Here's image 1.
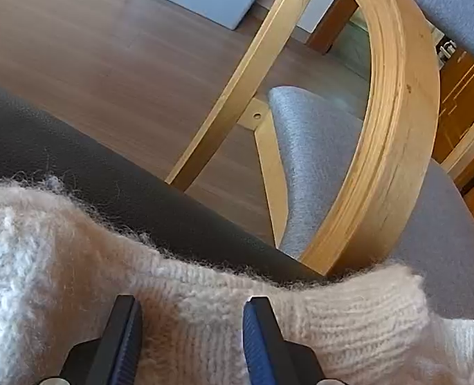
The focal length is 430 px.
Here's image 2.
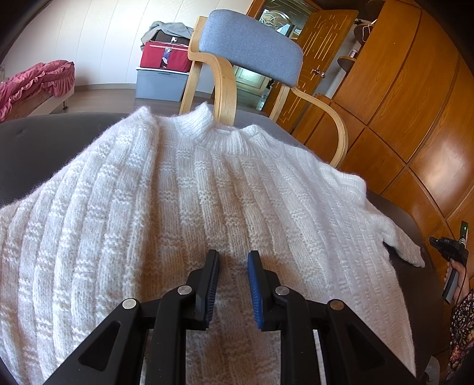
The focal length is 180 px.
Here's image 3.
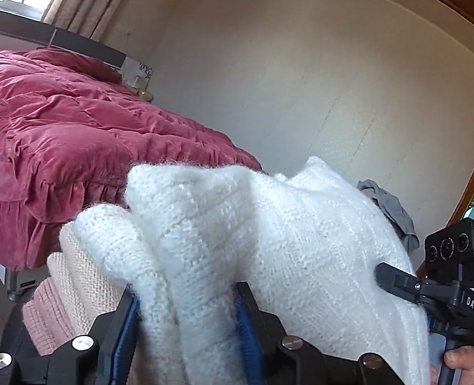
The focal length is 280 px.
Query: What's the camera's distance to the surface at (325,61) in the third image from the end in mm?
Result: 2256mm
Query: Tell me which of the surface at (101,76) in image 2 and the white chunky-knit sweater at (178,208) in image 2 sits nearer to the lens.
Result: the white chunky-knit sweater at (178,208) in image 2
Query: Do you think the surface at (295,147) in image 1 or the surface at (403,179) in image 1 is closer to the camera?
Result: the surface at (403,179) in image 1
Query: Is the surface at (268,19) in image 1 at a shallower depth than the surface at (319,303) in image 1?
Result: no
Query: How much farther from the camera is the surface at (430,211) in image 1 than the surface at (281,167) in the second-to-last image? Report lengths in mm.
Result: 281mm
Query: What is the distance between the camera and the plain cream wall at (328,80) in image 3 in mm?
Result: 2444mm
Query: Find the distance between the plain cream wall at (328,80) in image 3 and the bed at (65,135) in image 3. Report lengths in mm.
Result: 2489mm
